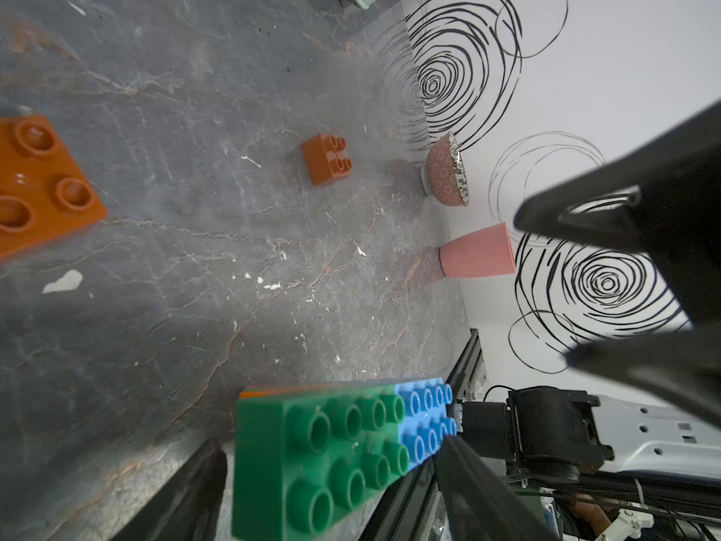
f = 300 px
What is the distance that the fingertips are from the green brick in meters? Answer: 0.02
